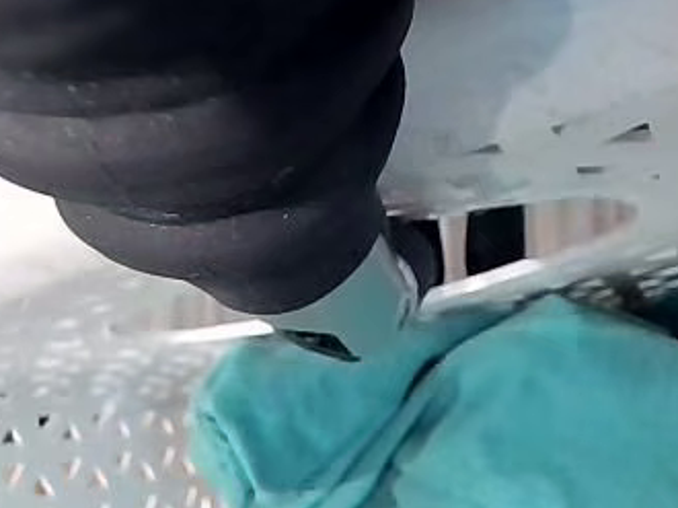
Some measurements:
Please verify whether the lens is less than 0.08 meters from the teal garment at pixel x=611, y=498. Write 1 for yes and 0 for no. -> 0
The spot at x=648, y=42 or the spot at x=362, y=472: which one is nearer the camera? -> the spot at x=648, y=42
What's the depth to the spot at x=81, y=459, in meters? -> 0.233 meters
